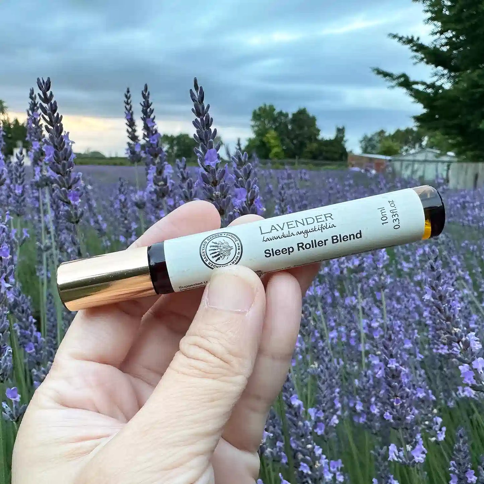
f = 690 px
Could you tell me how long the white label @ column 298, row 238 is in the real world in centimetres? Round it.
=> close to 6 cm
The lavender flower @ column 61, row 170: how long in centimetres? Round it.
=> around 6 cm
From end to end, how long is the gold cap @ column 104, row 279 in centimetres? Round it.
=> It comes to about 2 cm.
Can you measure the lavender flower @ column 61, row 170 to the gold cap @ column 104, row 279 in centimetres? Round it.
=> About 7 cm.
